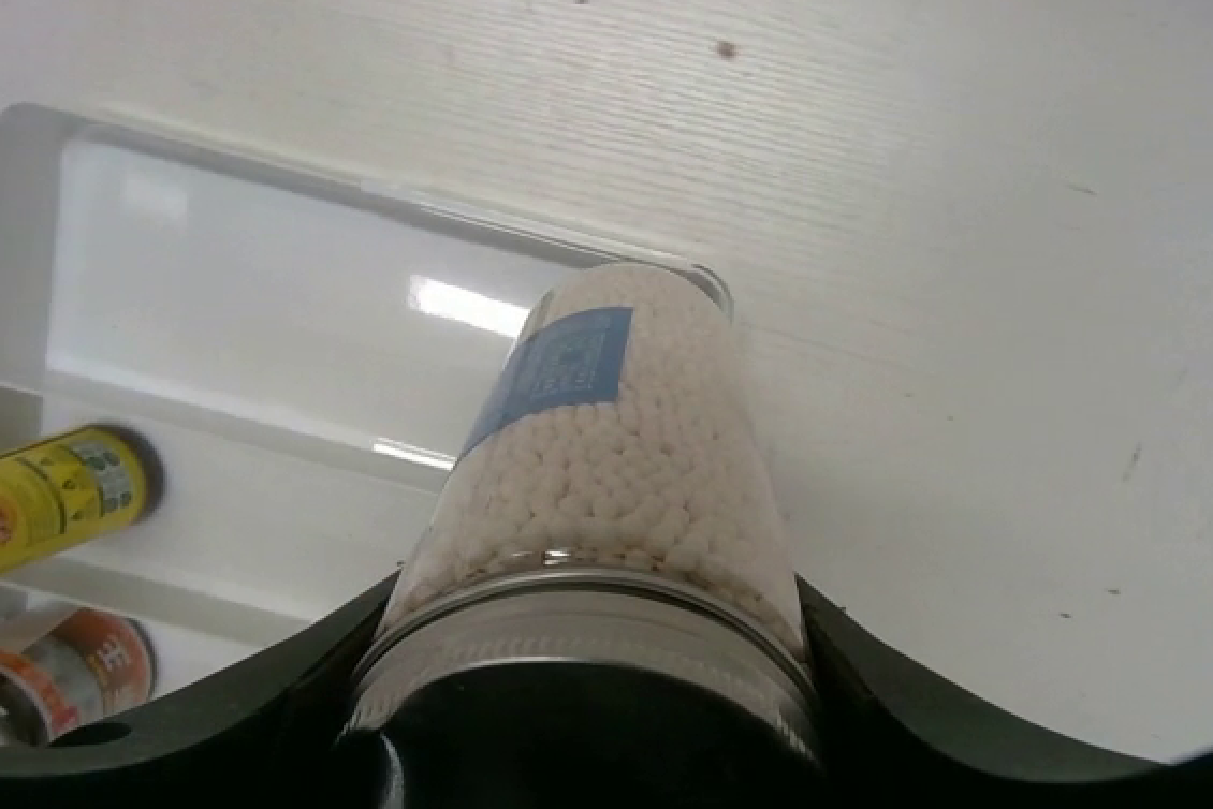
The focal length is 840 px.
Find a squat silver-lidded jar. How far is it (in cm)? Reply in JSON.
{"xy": [585, 784], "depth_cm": 8.3}
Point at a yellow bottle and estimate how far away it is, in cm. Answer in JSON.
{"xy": [56, 494], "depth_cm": 28.9}
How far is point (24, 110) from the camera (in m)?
0.32
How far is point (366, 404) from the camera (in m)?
0.34
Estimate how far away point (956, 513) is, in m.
0.35
